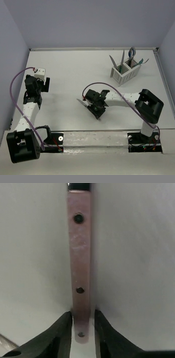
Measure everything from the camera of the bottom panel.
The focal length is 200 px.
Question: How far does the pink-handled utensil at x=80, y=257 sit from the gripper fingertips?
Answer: Approx. 5.3 centimeters.

